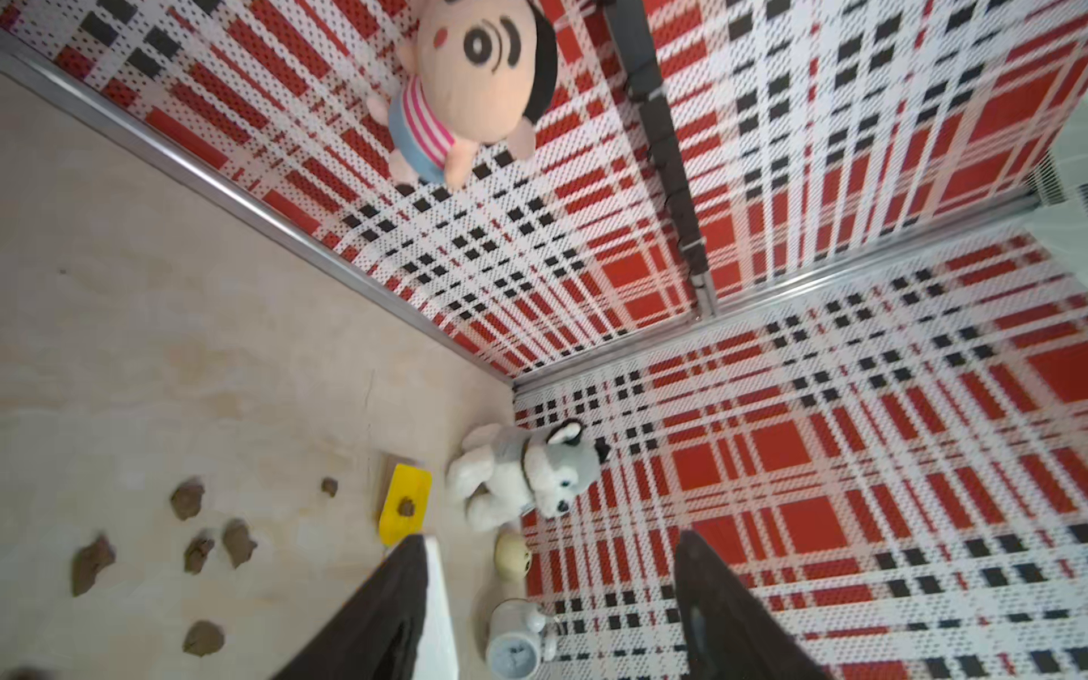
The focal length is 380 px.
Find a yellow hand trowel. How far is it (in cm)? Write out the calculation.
Pixel: (409, 485)
Edges: (385, 502), (425, 513)
Apparent size = √((425 − 385)² + (513 − 502)²) = 41 px
Actual size ≈ 5.5 cm
Distance = focal length × actual size / apparent size = 380 × 5.5 / 41 = 51.0 cm
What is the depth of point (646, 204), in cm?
54.9
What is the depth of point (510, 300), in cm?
71.3
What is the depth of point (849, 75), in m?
0.42
